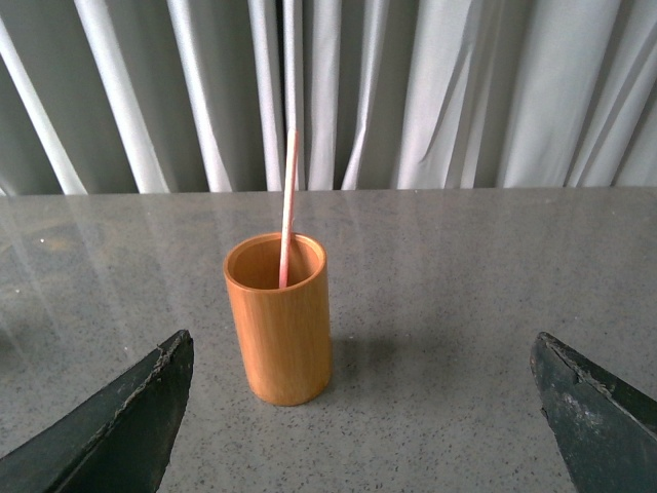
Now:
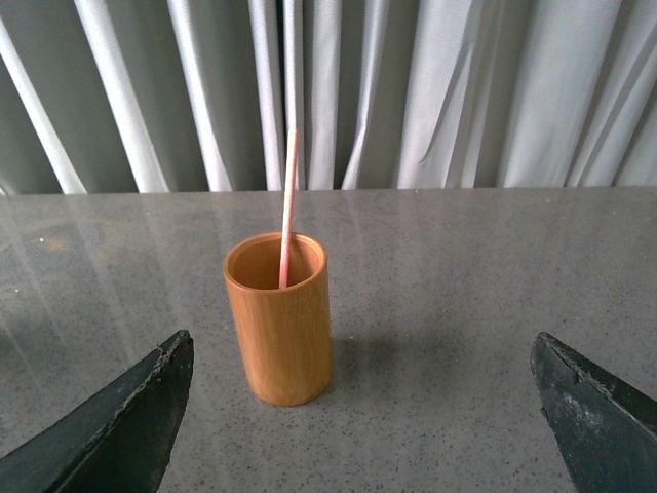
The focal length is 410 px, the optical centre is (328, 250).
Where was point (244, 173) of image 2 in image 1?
[244, 173]
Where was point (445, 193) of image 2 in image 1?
[444, 193]
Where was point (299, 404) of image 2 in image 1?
[298, 403]
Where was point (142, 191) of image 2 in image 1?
[142, 192]
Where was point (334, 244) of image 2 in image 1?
[333, 245]
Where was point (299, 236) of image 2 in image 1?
[298, 237]
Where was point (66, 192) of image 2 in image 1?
[66, 193]
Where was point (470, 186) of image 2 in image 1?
[470, 186]
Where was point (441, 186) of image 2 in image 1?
[441, 186]
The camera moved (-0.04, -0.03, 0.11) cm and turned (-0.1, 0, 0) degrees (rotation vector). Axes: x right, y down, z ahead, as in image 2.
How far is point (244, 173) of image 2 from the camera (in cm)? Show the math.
Same point in image 1: (244, 173)
Lens distortion: small
With the camera's turn undone = (244, 173) rotated by (0.1, 0, 0) degrees = (244, 172)
Disparity in y = 172 - 173 = -1 px, too small to triangulate
Depth by eye ≈ 72.5 cm
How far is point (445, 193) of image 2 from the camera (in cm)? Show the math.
Same point in image 1: (444, 193)
Lens distortion: small
With the camera's turn undone = (444, 193) rotated by (0.1, 0, 0) degrees = (444, 192)
Disparity in x = 444 - 445 = -1 px, too small to triangulate
Depth by eye ≈ 69.3 cm
